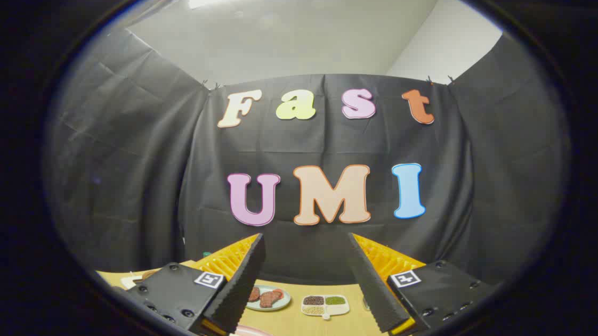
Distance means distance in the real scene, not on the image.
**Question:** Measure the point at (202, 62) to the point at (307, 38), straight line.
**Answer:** 147.8 centimeters.

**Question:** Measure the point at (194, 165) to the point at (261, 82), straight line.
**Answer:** 80.9 centimeters.

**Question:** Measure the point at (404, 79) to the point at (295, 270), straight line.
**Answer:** 157.9 centimeters.

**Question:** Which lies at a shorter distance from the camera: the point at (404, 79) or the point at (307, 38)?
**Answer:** The point at (404, 79).

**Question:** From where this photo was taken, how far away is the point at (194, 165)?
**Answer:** 94.2 centimeters.

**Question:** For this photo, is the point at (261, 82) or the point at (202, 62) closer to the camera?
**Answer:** The point at (261, 82).

